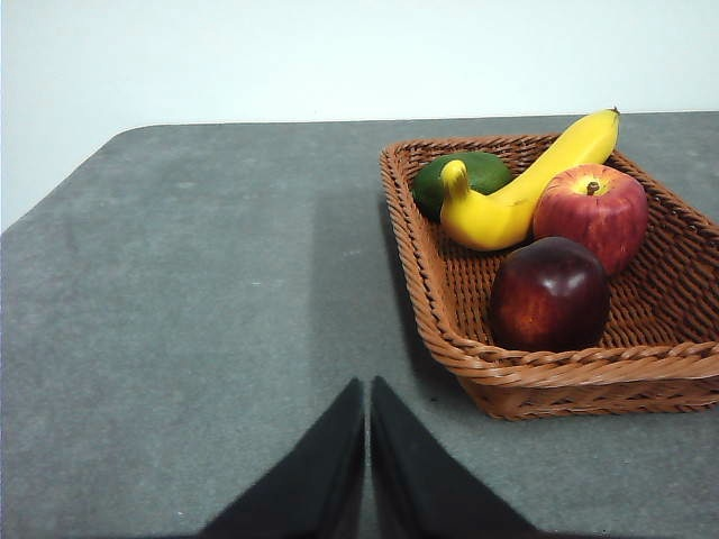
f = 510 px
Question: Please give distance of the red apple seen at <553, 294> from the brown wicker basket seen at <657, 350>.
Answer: 5.9 centimeters.

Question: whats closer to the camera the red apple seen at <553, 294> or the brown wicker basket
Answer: The brown wicker basket.

